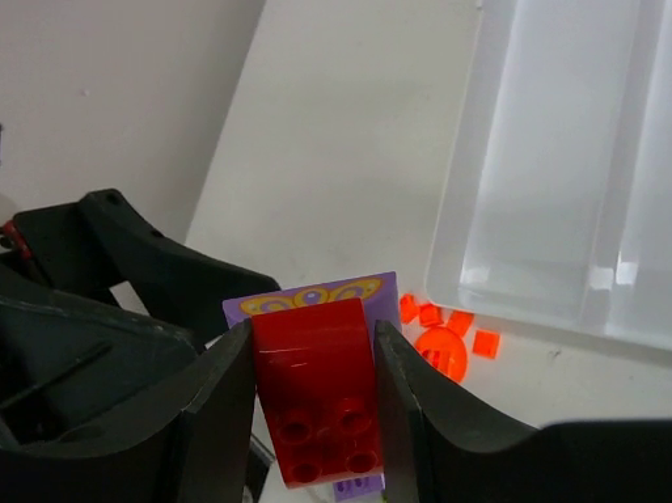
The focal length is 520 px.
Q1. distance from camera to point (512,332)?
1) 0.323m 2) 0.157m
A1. 1

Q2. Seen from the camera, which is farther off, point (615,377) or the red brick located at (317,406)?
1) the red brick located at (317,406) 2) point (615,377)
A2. 2

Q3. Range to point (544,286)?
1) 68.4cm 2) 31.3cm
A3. 2

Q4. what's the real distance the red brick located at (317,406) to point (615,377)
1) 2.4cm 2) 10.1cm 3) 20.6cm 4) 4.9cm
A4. 3

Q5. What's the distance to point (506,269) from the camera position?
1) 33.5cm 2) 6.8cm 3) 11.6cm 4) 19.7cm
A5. 1

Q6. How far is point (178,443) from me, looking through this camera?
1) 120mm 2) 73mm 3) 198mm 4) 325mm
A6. 2

